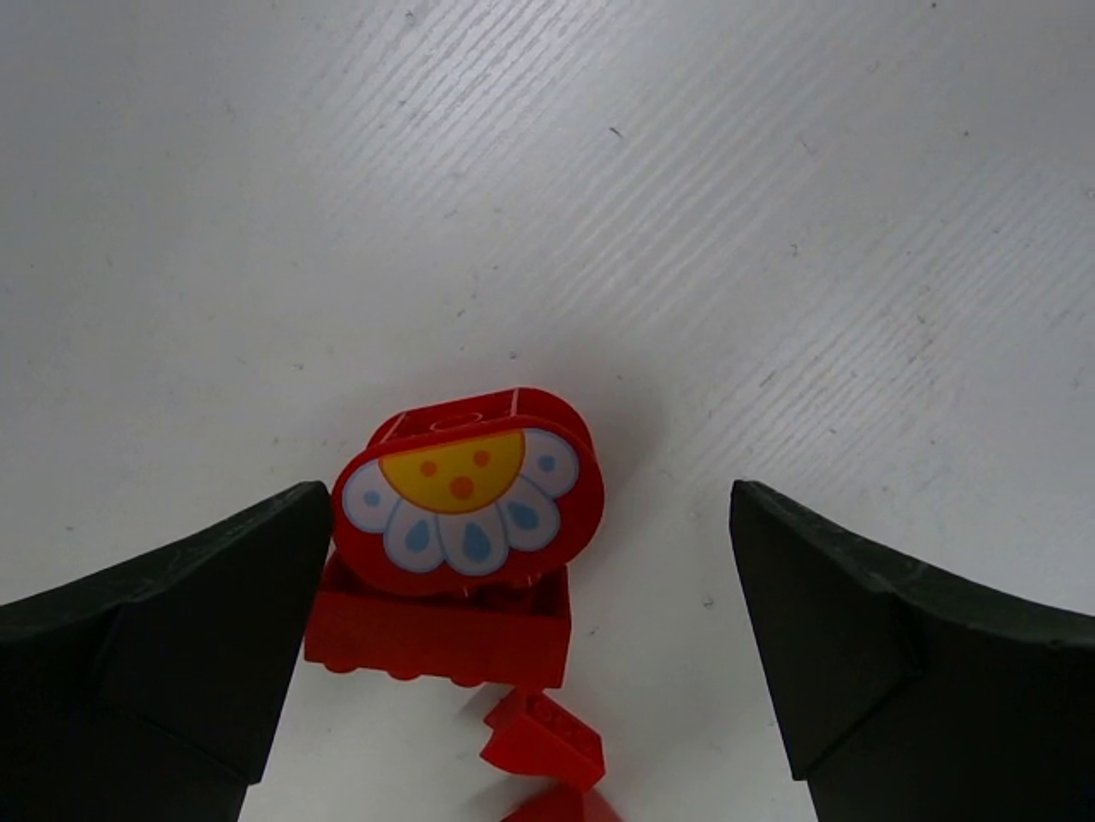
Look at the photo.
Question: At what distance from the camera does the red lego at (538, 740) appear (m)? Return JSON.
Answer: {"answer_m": 0.186}

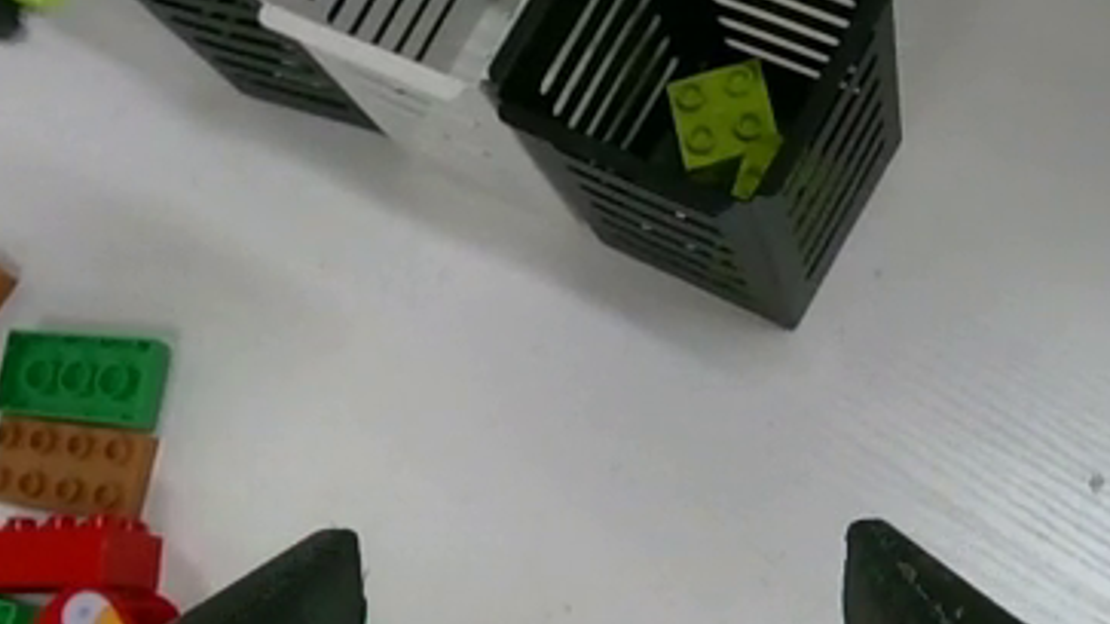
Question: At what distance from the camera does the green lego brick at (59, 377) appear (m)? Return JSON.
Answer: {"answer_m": 0.434}

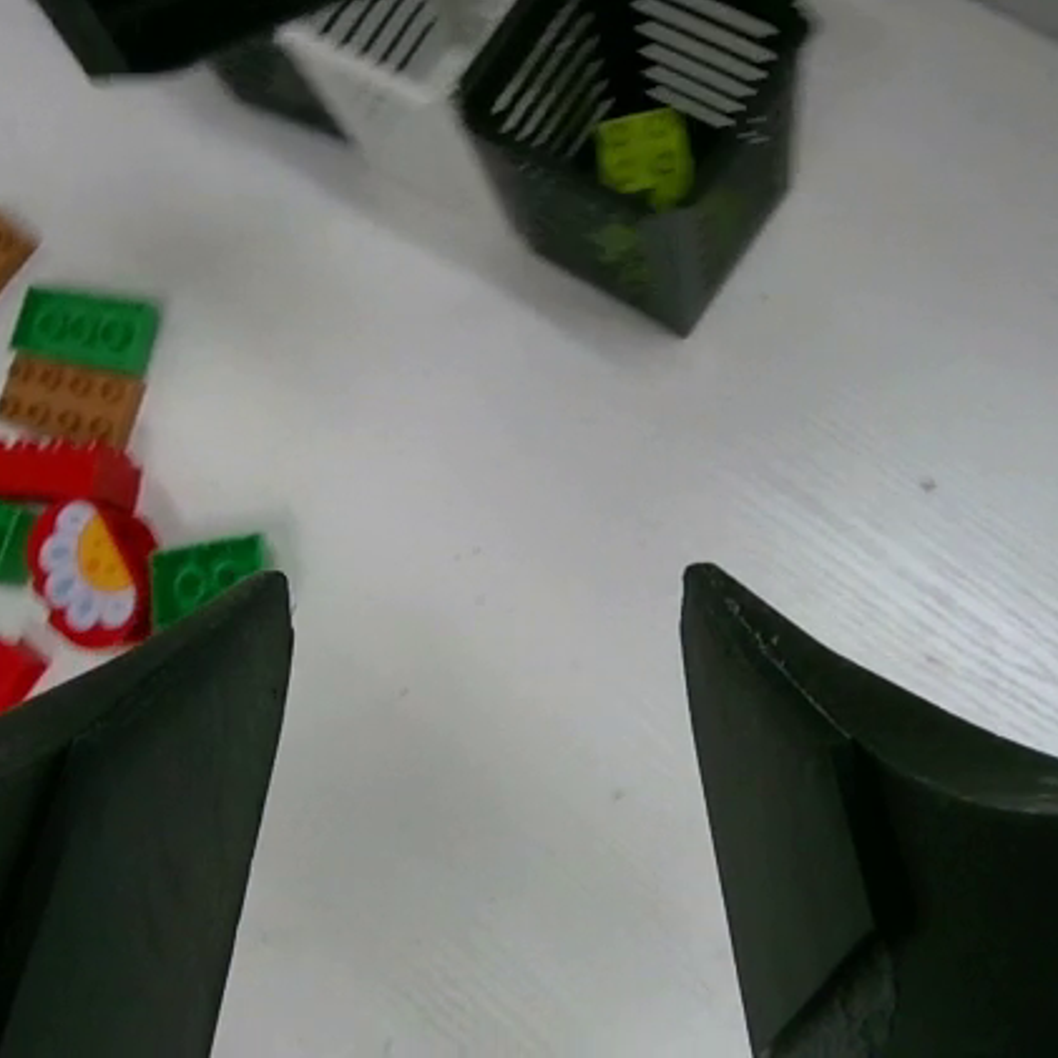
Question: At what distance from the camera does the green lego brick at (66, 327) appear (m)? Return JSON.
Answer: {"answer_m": 0.431}

